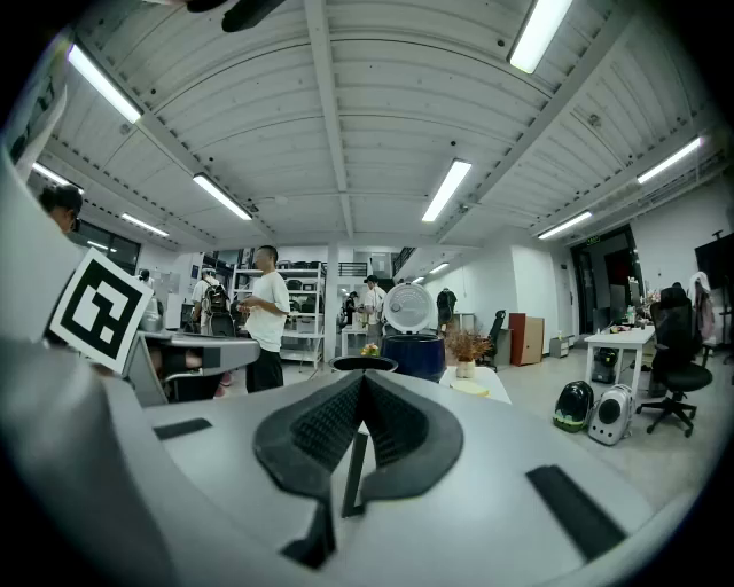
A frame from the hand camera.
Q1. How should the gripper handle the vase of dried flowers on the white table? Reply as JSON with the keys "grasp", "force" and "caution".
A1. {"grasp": "hold the vase around its body, not the stems", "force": "gentle", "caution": "keep it upright and avoid brushing the dry flowers"}

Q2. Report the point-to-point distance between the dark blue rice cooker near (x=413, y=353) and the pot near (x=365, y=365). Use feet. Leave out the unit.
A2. 0.6

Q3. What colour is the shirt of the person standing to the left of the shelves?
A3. White

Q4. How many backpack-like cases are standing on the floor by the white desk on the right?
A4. Two

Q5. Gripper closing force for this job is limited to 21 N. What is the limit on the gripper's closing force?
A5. 21 N

